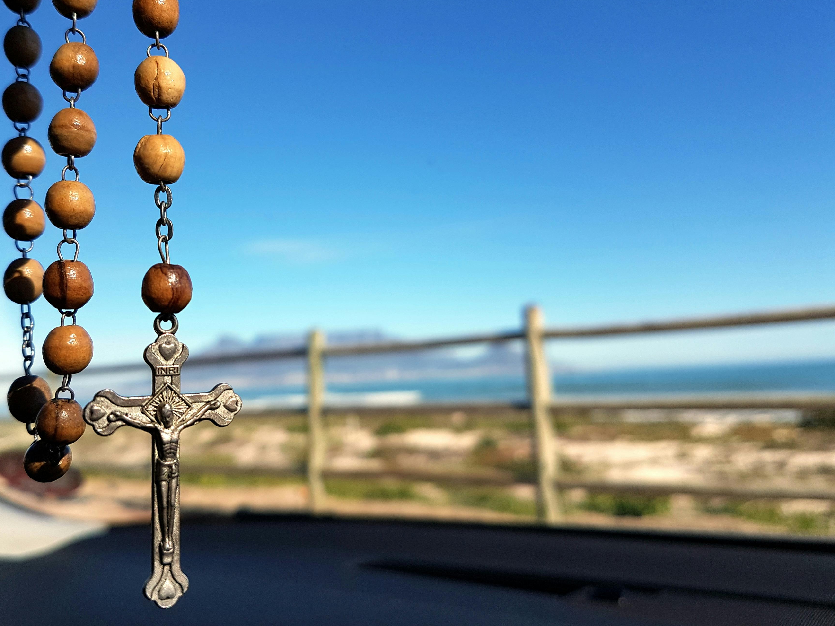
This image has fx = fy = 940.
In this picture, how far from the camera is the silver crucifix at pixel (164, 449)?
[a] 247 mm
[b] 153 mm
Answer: b
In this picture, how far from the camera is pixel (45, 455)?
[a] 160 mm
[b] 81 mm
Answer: a
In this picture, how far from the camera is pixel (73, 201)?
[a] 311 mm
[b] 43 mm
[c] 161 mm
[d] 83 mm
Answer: c
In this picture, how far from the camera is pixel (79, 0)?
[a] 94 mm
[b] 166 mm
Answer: b
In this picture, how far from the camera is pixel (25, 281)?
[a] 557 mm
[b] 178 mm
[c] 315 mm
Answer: b
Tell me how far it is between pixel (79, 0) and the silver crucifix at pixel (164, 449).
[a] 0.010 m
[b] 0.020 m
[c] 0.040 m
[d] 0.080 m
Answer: d
